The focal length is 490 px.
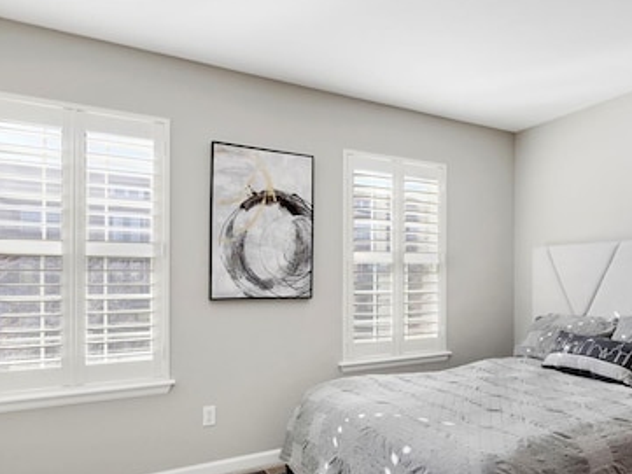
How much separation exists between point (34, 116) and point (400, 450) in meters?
2.51

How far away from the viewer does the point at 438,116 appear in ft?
13.2

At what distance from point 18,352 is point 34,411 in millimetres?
327

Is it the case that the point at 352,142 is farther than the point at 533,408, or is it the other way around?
the point at 352,142

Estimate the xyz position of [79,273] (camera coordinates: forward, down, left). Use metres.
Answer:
(2.89, 0.21, 1.25)

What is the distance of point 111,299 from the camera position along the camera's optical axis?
2.94 meters

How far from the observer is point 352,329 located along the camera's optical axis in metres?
3.57

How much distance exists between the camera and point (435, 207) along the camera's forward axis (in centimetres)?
396

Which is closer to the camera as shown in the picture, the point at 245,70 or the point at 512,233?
the point at 245,70

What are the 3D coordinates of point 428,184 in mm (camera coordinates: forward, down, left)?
(3941, -415, -925)

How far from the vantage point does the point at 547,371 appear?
9.44 ft

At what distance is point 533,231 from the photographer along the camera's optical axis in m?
4.09

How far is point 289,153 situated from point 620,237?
95.4 inches

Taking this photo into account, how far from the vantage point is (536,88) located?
131 inches

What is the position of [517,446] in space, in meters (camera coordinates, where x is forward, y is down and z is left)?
(1.68, 0.78, -0.75)

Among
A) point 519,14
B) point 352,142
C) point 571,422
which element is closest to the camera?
point 571,422

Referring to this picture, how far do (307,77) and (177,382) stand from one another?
210 cm

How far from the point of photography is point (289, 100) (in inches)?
138

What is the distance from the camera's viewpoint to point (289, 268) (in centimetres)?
337

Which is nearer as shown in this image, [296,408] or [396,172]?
[296,408]

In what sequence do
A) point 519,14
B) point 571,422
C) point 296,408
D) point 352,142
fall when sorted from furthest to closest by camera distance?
point 352,142 → point 296,408 → point 519,14 → point 571,422

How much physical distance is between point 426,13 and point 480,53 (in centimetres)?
57

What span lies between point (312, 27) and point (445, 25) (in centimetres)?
70
